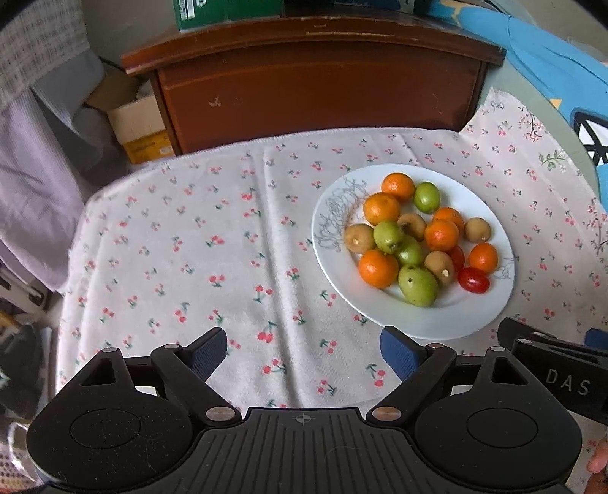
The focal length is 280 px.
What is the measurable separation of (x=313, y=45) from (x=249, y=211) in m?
0.21

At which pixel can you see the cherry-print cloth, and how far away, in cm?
[189, 247], 26.4 cm

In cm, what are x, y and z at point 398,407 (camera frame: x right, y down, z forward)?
(2.4, 3.7, 6.4)

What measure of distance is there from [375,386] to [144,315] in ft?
0.67

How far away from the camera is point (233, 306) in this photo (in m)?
0.23

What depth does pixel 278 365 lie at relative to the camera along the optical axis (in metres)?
0.20

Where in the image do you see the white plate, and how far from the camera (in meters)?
(478, 315), 0.203 meters

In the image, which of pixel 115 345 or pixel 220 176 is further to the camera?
pixel 220 176

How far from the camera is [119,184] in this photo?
12.68 inches

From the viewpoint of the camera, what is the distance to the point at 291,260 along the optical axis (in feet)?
0.82

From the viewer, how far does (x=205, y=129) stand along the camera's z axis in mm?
324

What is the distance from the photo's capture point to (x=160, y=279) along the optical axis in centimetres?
24.4

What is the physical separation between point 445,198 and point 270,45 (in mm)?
261

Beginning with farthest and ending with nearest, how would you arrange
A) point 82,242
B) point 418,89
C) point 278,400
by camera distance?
point 418,89 → point 82,242 → point 278,400

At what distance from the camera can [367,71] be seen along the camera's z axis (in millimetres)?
288

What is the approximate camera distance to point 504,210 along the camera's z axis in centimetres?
28.7

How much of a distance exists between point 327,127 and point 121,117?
1.173ft

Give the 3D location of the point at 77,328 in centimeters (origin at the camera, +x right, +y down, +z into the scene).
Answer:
(-22.7, 6.6, 21.0)

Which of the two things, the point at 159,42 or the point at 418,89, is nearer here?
the point at 159,42
